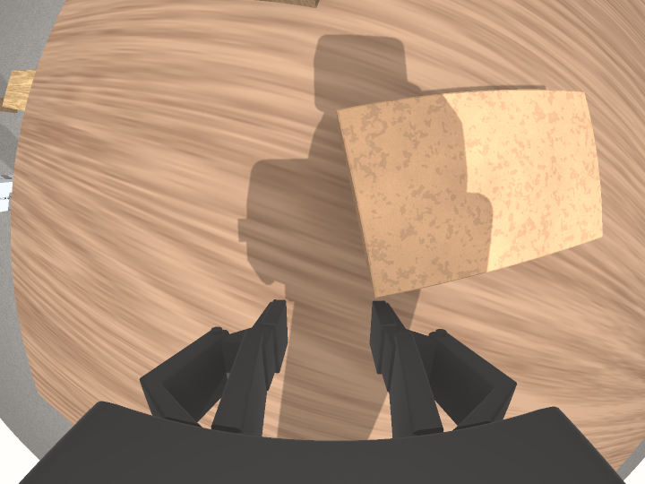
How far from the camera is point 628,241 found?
0.498ft

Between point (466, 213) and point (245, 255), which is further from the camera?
point (245, 255)

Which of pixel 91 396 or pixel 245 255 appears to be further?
pixel 91 396

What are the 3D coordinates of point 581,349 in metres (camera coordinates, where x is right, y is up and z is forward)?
(0.237, -0.098, 0.174)

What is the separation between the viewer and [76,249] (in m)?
0.187

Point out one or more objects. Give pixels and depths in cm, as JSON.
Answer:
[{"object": "box", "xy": [469, 182], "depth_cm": 11.5}]

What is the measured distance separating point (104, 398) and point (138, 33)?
0.359 metres

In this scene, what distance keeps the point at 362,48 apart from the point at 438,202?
0.349ft

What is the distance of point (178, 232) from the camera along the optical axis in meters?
0.176

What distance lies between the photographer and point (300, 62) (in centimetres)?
15.0

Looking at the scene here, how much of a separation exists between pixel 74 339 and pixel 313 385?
0.253m

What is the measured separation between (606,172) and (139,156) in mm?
354

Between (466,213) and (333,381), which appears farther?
(333,381)

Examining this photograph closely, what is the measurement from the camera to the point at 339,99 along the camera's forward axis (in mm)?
154

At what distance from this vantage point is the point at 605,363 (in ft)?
0.577

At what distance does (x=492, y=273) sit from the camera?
6.59 inches

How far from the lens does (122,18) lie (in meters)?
0.145

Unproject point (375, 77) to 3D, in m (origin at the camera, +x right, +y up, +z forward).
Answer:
(0.032, 0.097, 0.149)
